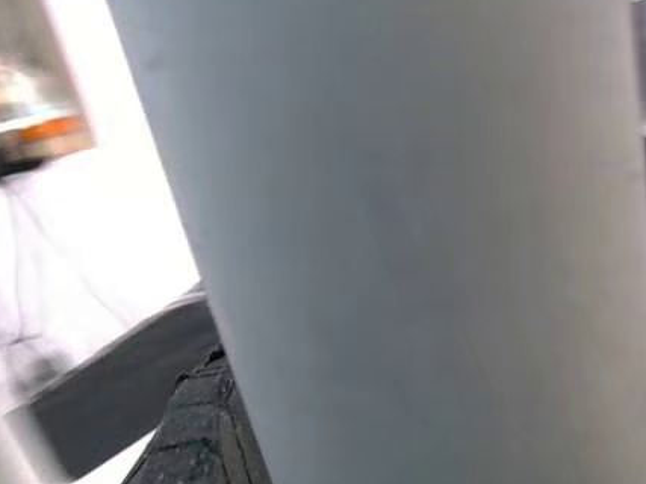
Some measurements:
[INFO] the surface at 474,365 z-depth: 4.9cm
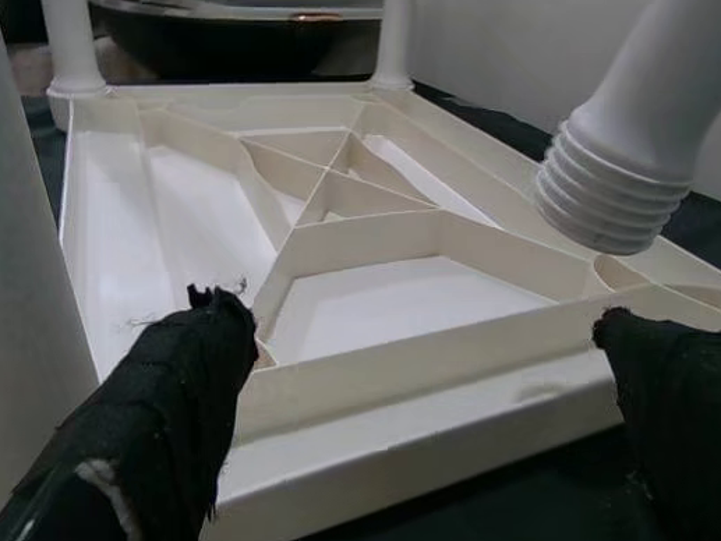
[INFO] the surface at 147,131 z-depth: 43.8cm
